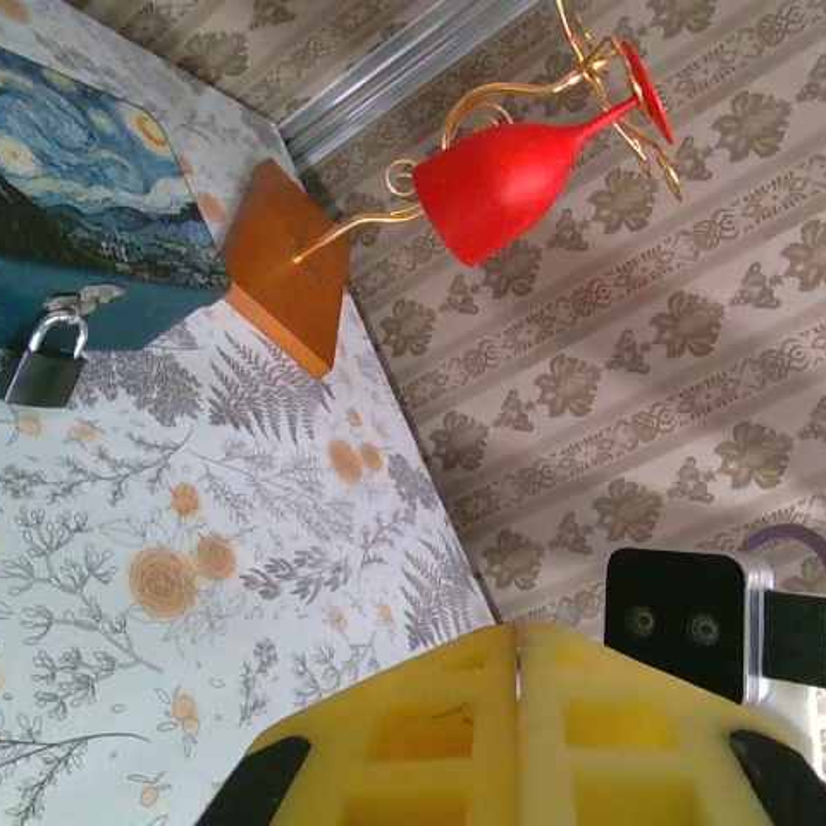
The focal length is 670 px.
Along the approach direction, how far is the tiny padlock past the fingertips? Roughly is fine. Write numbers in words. twenty-three centimetres
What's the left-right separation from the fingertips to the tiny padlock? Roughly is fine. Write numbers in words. left: twenty-three centimetres
